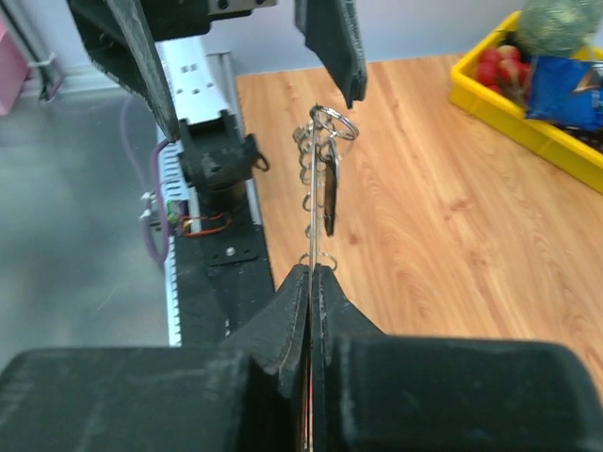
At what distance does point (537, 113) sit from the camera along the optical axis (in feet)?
1.85

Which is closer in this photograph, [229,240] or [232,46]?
[229,240]

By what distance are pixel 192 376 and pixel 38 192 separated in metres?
0.64

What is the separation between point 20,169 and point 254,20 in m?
0.43

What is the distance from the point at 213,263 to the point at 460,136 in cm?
43.7

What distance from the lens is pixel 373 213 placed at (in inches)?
22.39

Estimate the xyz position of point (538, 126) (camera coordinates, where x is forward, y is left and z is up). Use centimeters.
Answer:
(58.4, -35.0, 14.7)

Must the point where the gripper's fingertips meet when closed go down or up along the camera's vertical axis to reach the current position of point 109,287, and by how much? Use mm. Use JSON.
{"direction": "down", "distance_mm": 58}

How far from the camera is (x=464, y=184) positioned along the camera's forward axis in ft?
1.97

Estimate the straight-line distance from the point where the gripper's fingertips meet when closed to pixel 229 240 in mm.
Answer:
391

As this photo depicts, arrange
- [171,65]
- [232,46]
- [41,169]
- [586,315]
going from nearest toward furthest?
[171,65]
[586,315]
[41,169]
[232,46]

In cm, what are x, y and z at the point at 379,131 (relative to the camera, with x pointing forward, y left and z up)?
(64.5, -12.5, 15.2)

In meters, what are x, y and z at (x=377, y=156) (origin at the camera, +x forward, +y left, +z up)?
(0.618, -0.117, 0.106)

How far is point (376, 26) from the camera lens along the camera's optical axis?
2.363 ft

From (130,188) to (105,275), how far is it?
131 mm

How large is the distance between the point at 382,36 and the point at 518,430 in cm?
81.1

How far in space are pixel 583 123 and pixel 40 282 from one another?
75.3 cm

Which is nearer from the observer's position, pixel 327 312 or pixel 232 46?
pixel 327 312

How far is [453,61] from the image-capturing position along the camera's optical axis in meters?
0.74

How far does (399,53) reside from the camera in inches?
30.69

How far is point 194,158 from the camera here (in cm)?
43.1

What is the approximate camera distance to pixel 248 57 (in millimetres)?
731

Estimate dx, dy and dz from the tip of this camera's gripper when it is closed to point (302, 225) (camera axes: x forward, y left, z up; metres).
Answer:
(0.405, -0.005, 0.018)

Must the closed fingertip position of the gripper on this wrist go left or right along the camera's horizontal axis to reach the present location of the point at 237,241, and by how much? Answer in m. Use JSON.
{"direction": "left", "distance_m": 0.079}

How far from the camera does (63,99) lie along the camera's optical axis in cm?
64.9

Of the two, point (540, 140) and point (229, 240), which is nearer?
point (229, 240)

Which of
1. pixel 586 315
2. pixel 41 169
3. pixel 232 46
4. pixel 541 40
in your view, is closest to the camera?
pixel 586 315
